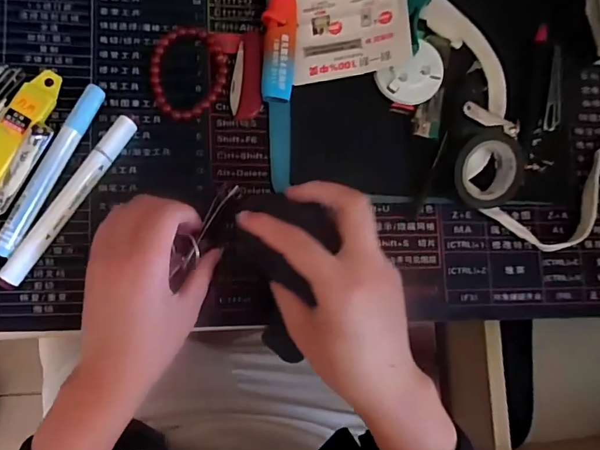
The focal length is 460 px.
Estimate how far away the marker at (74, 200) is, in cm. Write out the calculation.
Edges: (130, 118), (5, 284)
Real size parallel to the image plane ≈ 14.8 cm
Size in the image = sqrt((130 - 5)^2 + (284 - 118)^2) = 208 px
Distance from the camera = focal length * real size / size in the image = 460 * 14.8 / 208 = 32.7 cm
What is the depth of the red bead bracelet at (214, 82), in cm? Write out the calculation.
Edges: (187, 27), (187, 121)
Real size parallel to the image plane ≈ 7.1 cm
Size in the image = 121 - 27 = 94 px
Distance from the camera = focal length * real size / size in the image = 460 * 7.1 / 94 = 34.7 cm
